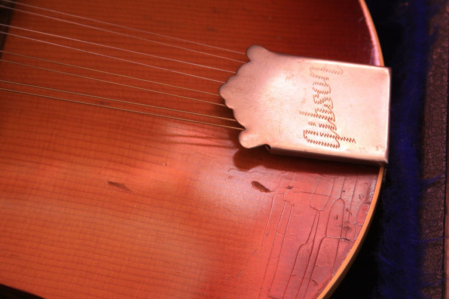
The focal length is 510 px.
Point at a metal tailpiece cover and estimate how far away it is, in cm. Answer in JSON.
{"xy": [311, 107], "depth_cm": 26.6}
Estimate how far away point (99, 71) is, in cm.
28.4
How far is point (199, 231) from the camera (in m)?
0.26
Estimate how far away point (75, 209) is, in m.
0.26
